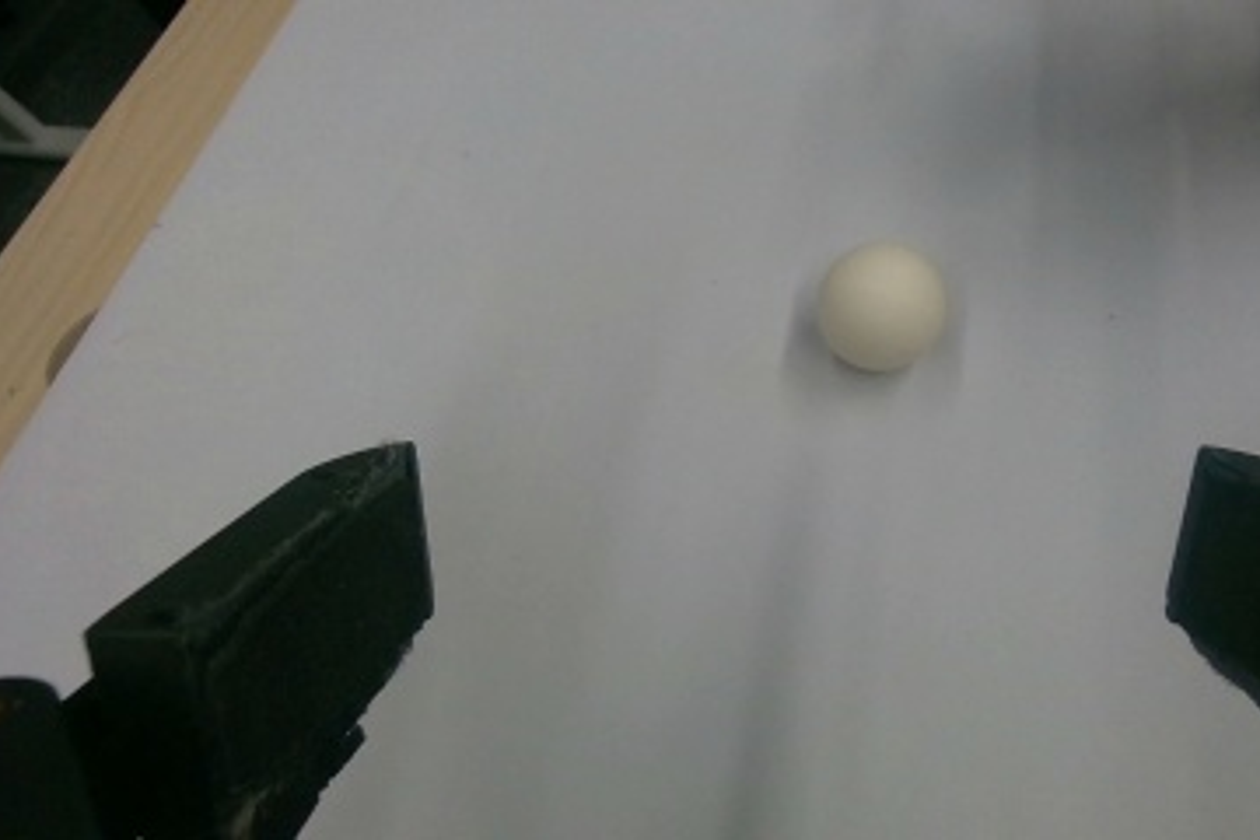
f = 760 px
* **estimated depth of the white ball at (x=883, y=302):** 23cm
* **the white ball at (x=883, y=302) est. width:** 4cm
